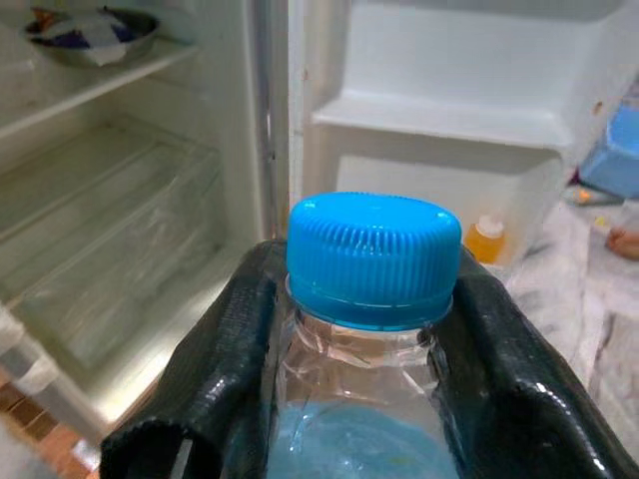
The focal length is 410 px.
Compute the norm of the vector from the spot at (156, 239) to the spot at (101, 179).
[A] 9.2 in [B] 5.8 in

[B]

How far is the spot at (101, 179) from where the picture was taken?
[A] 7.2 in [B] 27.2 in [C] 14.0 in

[B]

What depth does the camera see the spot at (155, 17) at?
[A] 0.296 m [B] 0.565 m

[B]

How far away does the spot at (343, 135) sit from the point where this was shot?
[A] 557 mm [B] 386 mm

[A]

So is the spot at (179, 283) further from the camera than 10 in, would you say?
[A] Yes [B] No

[A]

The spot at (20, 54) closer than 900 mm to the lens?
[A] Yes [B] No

[A]

